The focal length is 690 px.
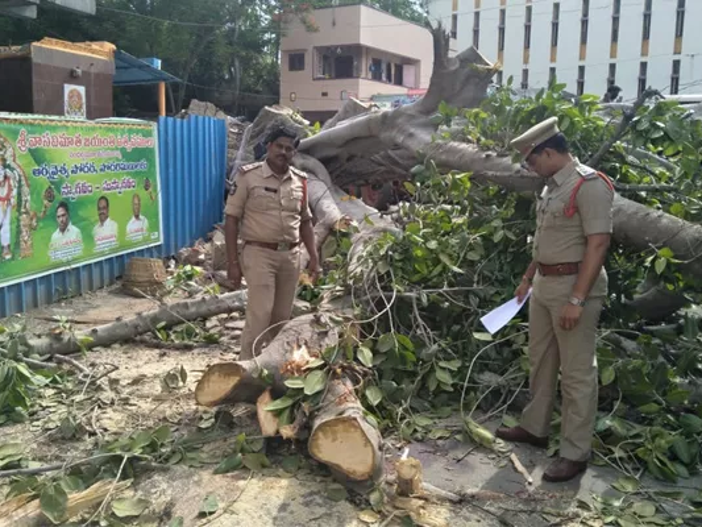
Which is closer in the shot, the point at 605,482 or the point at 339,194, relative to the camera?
the point at 605,482

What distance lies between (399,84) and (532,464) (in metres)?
33.1

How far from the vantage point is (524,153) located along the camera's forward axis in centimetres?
327

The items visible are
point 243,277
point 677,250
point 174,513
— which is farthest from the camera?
point 243,277

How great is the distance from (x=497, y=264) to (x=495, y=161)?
0.75 m

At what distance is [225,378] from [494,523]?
1416 mm

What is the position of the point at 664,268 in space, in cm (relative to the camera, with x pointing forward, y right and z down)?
(354, 162, 2)

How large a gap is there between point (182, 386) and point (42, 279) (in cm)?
262

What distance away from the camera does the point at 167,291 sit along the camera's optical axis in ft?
22.1

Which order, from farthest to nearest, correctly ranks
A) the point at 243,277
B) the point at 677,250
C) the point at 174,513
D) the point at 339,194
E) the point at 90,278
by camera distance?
the point at 339,194 > the point at 90,278 > the point at 243,277 > the point at 677,250 > the point at 174,513

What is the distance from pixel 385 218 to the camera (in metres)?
5.91

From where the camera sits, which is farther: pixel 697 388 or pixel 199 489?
pixel 697 388

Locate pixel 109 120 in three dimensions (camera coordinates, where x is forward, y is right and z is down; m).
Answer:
(7.15, -2.48, -1.47)

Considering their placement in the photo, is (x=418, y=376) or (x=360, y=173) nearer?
(x=418, y=376)

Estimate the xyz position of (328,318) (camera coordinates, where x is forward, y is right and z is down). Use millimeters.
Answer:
(3802, -123, 301)

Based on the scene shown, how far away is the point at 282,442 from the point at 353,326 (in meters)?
0.75

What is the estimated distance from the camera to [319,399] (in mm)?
3177

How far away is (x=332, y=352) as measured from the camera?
341 centimetres

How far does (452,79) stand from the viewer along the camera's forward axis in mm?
6768

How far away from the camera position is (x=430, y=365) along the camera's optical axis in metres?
3.87

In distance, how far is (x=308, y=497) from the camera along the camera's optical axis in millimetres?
2892

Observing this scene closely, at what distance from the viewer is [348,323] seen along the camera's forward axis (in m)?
3.75

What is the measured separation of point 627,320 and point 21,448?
341 centimetres
